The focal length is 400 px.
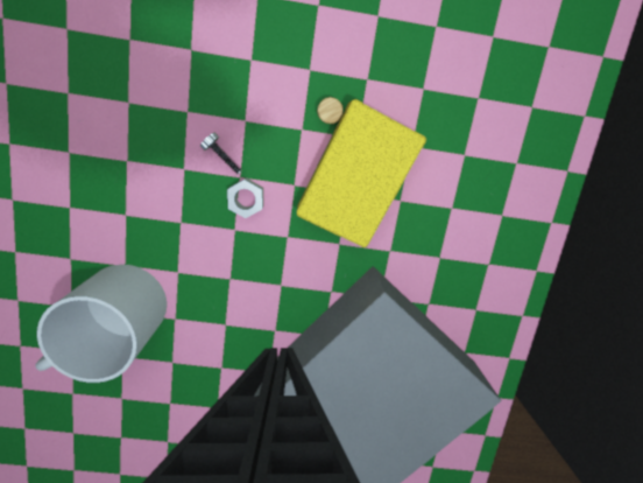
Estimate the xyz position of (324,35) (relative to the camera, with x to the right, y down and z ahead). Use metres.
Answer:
(0.003, -0.186, 0.353)

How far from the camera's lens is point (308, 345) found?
402 millimetres

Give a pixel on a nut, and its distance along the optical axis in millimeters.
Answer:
(238, 205), 384 millimeters

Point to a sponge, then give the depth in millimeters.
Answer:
(359, 173), 351 millimeters

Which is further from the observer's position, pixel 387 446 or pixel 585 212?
pixel 585 212

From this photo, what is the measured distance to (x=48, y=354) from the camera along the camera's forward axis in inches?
13.85

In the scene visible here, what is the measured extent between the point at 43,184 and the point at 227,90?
202mm

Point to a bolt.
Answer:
[219, 151]

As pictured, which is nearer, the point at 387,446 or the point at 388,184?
the point at 388,184

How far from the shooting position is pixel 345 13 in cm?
34.8

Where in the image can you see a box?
(389, 382)

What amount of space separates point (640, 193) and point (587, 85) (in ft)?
1.319

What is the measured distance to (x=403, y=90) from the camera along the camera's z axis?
1.210ft

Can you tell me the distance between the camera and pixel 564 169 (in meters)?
0.396

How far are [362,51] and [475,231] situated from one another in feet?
0.693

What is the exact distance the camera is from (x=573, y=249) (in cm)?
79.6

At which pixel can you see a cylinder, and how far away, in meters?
(330,110), 0.352 meters

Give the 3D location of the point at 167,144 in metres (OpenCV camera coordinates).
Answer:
(-0.147, -0.093, 0.377)

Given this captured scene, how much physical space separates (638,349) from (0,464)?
897mm

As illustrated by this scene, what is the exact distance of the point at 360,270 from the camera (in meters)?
0.420

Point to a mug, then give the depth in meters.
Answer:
(97, 329), 0.418 meters

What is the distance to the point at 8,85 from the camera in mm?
357
